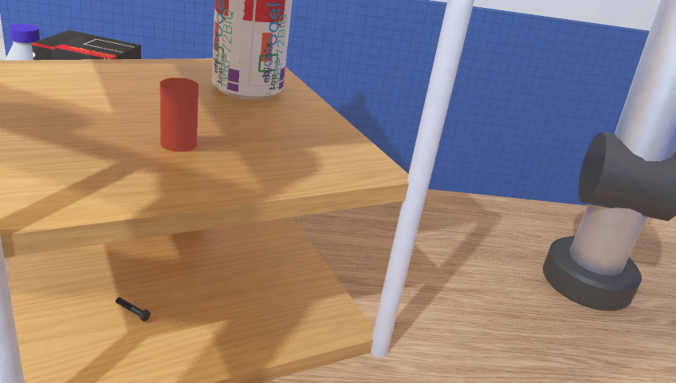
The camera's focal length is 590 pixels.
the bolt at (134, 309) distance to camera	52.4 cm
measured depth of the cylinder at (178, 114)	43.9 cm
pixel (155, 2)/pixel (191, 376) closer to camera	pixel (191, 376)
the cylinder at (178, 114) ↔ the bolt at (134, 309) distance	19.3 cm
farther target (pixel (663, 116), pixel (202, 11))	pixel (202, 11)
